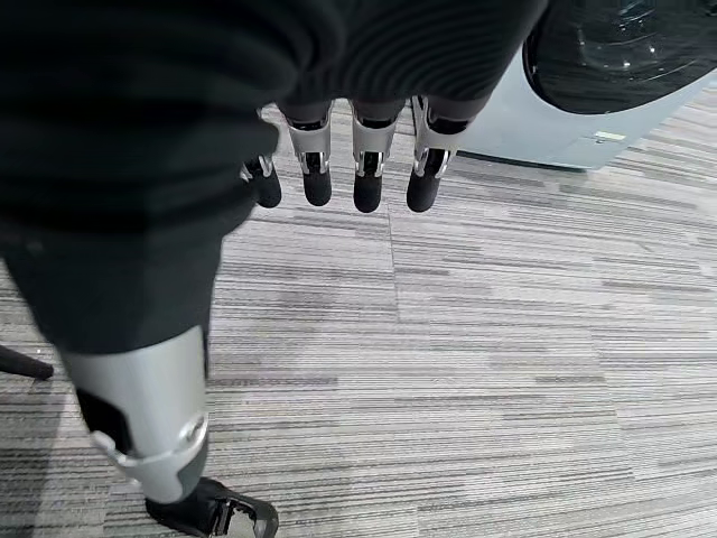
lens-to-spot at pixel (443,26) distance (millimeters) = 63
viewer distance to the spot at pixel (596,196) (millimeters) = 944
point-to-point distance the spot at pixel (424,425)–the spot at pixel (241,476) (millimeters) = 307
the spot at pixel (669,444) depth (from camera) (millimeters) = 696
